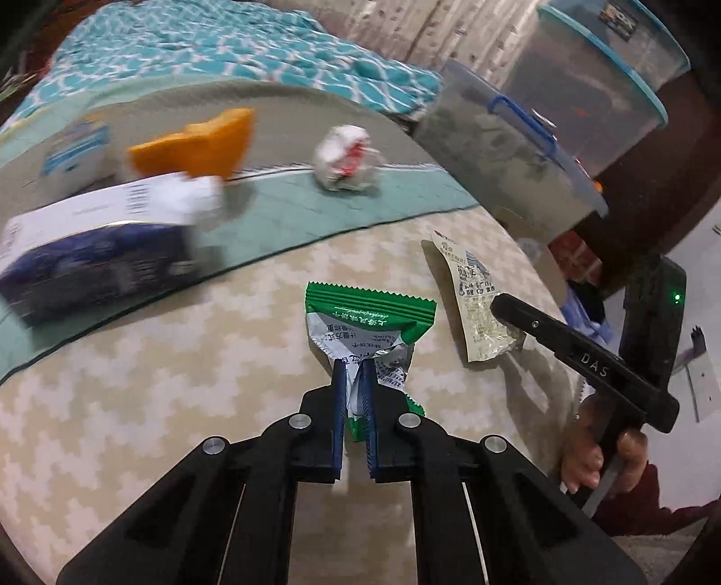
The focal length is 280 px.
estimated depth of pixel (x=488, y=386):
18.7 cm.
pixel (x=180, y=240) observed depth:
10.8 cm.
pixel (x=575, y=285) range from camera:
79.0 cm.
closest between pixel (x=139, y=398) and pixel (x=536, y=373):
Pixel (x=139, y=398).
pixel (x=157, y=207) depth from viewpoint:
9.2 cm.
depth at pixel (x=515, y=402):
19.2 cm.
